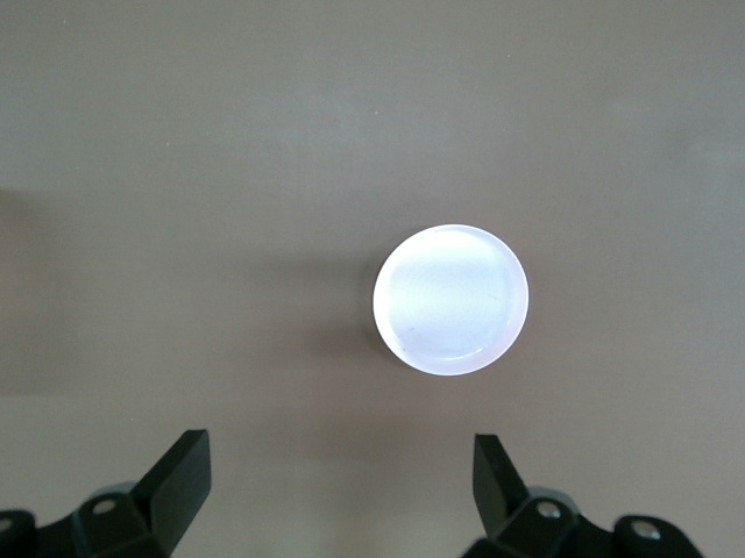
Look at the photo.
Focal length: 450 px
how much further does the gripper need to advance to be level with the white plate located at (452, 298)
39 centimeters along the approach axis.
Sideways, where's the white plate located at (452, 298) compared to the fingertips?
Roughly 11 centimeters to the right for the white plate located at (452, 298).
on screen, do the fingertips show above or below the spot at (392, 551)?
In the picture, the fingertips are above the spot at (392, 551).
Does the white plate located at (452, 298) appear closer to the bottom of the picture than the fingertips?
No.
